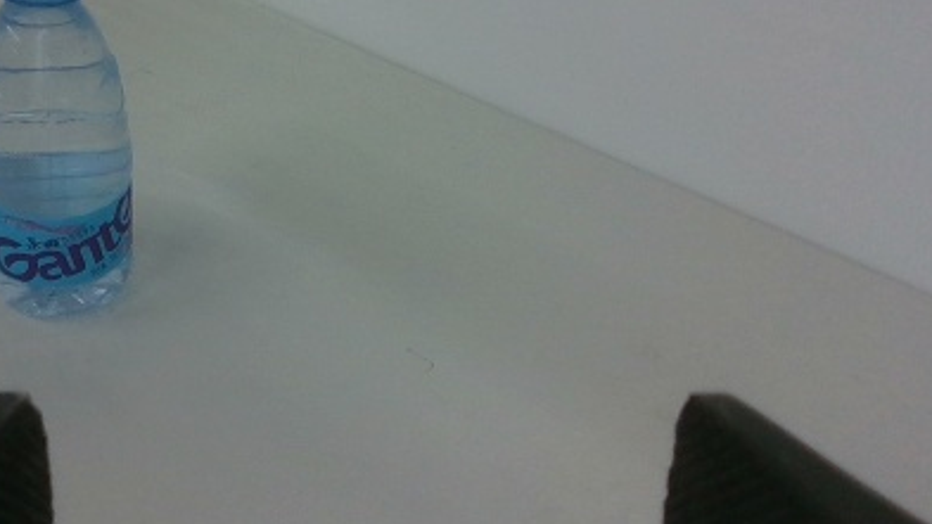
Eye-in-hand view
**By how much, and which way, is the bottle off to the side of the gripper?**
left 10.7 cm

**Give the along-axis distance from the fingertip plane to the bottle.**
~29.5 cm

